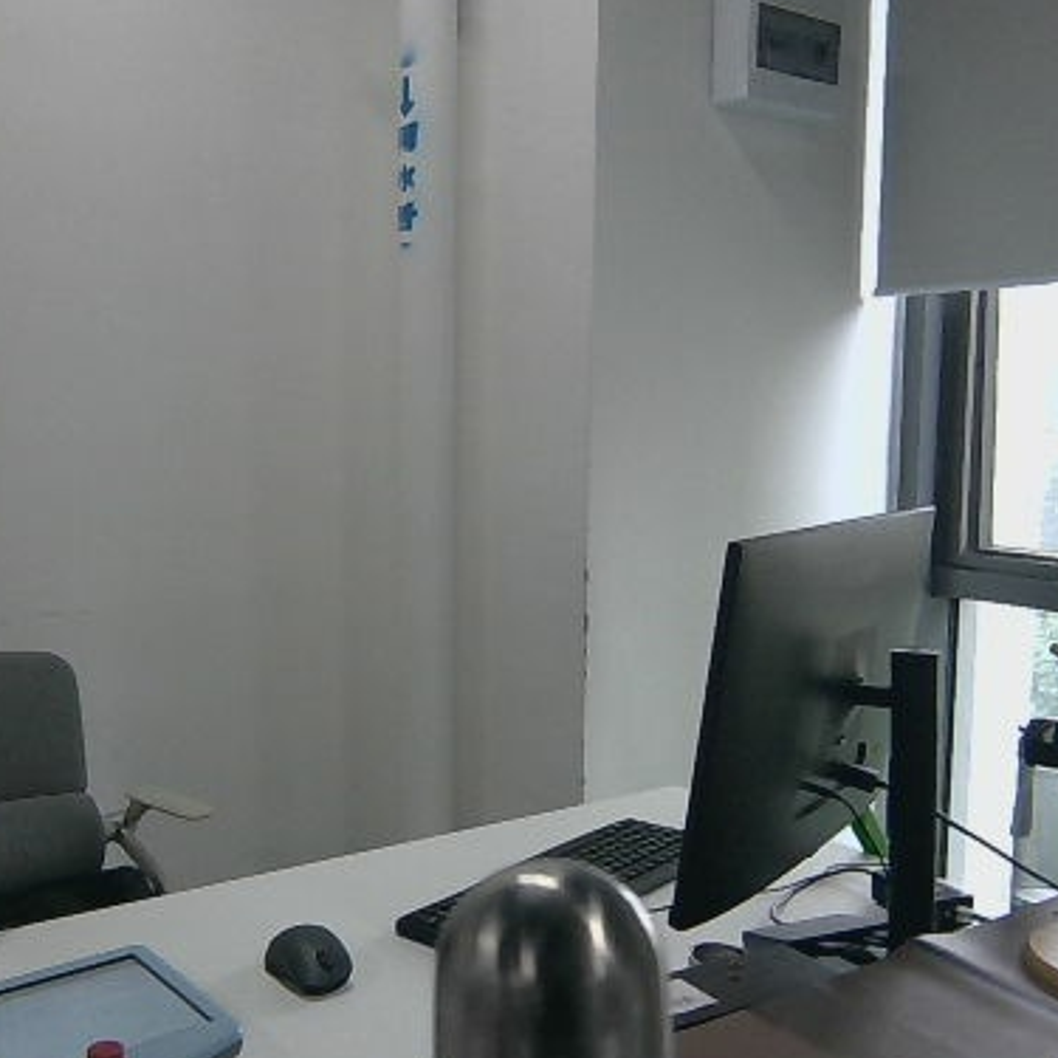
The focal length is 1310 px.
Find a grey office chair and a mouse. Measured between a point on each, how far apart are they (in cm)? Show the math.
Grey office chair: pixel (7, 788), depth: about 221.5 cm
Mouse: pixel (308, 955), depth: about 125.9 cm
Offset in the image plane: about 61.8 cm
Depth offset = 221.5 - 125.9 = 95.6 cm
Distance = sqrt(offset in the image plane^2 + depth offset^2) = sqrt(61.8^2 + 95.6^2) = 113.8 cm
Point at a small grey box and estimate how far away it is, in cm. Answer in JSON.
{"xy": [788, 40], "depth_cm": 271.5}
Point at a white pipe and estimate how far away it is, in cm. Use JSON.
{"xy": [427, 306], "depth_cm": 277.5}
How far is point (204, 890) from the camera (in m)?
1.49
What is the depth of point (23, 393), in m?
2.62
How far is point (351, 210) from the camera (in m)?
2.99
